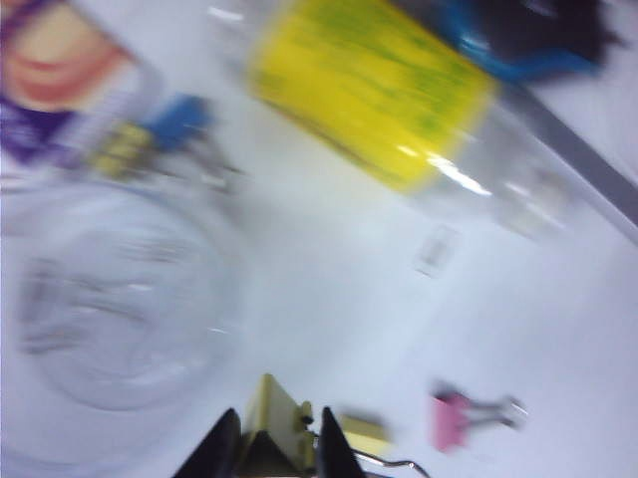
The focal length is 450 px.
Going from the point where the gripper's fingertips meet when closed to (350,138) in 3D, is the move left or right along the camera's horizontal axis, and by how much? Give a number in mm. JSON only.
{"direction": "right", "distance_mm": 20}

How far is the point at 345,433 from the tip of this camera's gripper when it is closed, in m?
0.138

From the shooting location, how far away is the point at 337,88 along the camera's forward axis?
17.6cm

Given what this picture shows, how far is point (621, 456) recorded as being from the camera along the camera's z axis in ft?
0.827

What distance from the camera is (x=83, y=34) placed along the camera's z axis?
20.6cm

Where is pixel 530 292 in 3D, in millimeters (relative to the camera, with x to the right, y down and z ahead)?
(111, 29, 244)

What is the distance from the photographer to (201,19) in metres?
0.218

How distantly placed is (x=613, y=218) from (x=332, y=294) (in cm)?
16.4

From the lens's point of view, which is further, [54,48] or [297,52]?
[54,48]

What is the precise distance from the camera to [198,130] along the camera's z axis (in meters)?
0.216

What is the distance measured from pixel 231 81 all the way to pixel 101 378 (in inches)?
5.96

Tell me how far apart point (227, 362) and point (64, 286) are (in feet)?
0.267

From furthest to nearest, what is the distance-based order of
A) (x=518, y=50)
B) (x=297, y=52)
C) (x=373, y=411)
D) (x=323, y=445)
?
1. (x=373, y=411)
2. (x=518, y=50)
3. (x=297, y=52)
4. (x=323, y=445)

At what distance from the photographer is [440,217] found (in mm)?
236

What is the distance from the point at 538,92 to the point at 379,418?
190mm

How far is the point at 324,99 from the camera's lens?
180 millimetres

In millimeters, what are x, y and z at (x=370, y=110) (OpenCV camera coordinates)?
(18, -50, 178)

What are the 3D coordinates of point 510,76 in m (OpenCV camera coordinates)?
(0.084, -0.073, 0.205)

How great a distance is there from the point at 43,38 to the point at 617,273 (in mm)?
313

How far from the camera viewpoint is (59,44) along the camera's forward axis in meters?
0.203

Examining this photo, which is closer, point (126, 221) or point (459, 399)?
point (126, 221)

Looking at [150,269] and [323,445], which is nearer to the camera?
[323,445]

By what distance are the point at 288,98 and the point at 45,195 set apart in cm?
11.7

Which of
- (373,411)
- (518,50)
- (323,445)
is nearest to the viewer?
(323,445)

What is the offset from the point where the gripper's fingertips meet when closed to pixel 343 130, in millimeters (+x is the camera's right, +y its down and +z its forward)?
(17, -81, 92)

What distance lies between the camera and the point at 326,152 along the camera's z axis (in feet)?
0.743

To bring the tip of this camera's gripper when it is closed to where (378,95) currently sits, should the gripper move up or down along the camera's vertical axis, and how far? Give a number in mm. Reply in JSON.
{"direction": "up", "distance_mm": 93}
